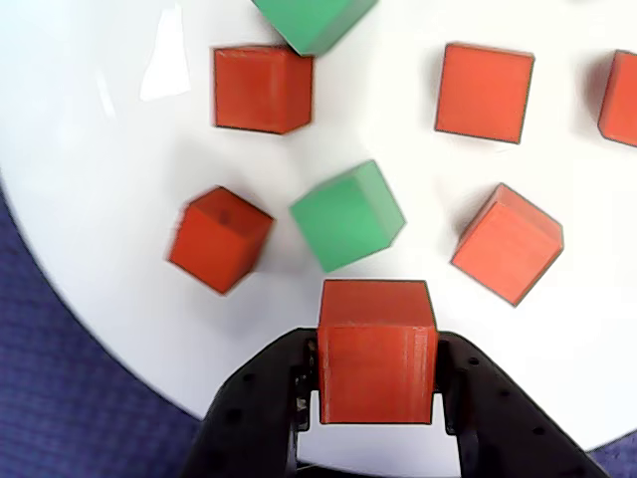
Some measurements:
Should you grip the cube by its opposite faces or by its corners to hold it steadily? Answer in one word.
Faces

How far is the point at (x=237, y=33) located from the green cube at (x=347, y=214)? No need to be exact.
Around 7 cm.

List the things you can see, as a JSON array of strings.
["red cubes", "green cubes", "white round surface", "blue textured surface", "black gripper fingers"]

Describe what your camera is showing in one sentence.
My black gripper is holding a red cube above a white surface with more red and green cubes scattered on it, and a blue textured area lies beyond its edge.

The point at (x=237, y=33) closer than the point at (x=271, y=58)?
No.

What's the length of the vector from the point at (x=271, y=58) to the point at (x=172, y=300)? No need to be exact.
Around 11 cm.

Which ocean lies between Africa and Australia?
The Indian Ocean lies between Africa and Australia.

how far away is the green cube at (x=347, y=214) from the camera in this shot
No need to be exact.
Around 15 cm.

